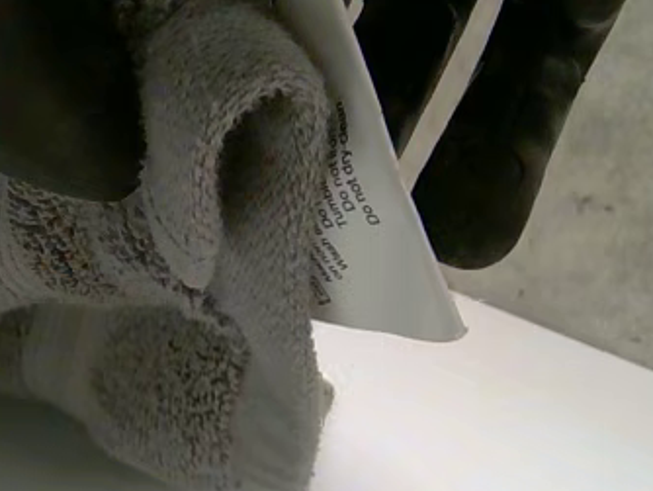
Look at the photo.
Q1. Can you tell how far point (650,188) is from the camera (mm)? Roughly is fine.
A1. 585 millimetres

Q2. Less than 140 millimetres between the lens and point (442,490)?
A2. no

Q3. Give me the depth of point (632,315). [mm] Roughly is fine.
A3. 618 millimetres

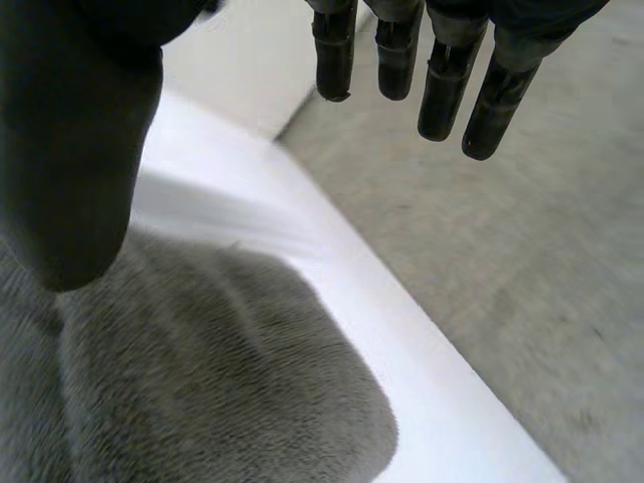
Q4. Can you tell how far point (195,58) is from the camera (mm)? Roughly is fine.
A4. 702 millimetres

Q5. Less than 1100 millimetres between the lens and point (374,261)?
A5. yes

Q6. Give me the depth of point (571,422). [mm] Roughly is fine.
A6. 541 millimetres

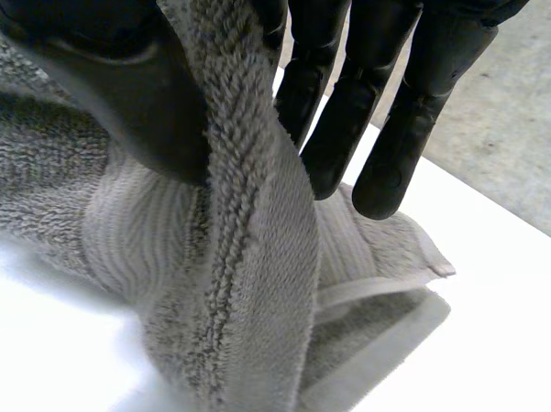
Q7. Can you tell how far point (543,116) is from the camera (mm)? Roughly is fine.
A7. 581 millimetres

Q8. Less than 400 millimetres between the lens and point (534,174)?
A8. no

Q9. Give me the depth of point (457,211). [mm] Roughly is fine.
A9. 529 millimetres

